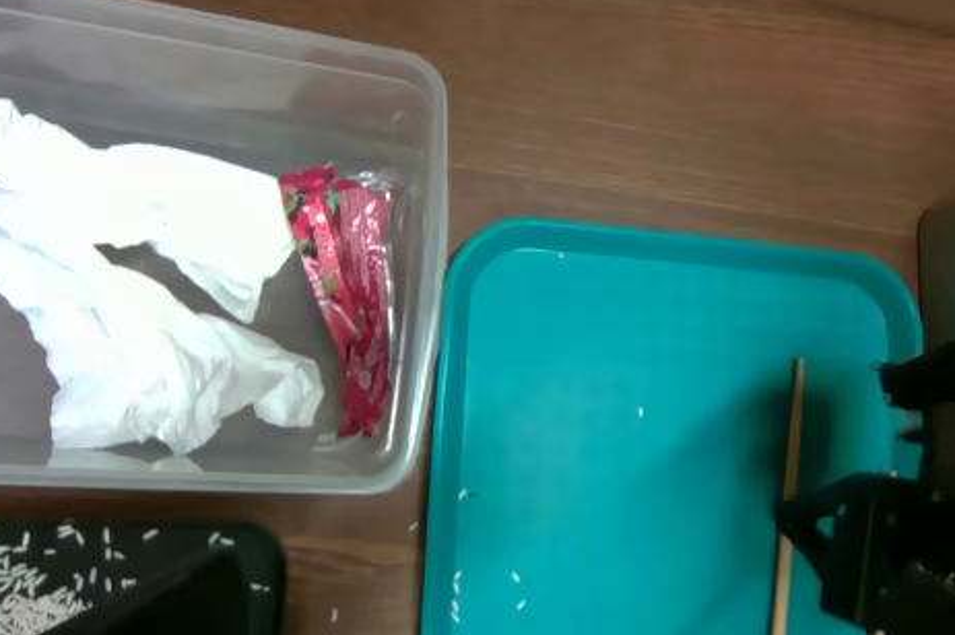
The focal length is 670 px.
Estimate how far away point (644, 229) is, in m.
0.397
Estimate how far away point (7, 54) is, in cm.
30.4
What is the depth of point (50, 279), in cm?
30.6
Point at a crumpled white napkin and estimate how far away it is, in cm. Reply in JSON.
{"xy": [116, 285], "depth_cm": 30.8}
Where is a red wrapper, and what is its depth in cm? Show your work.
Position in the image: (349, 285)
Endpoints: (330, 165), (386, 402)
Apparent span = sqrt((386 - 330)^2 + (402 - 165)^2) = 244 px
Physical span: about 12.4 cm
Depth = focal length * physical span / apparent span = 670 * 12.4 / 244 = 34.0 cm
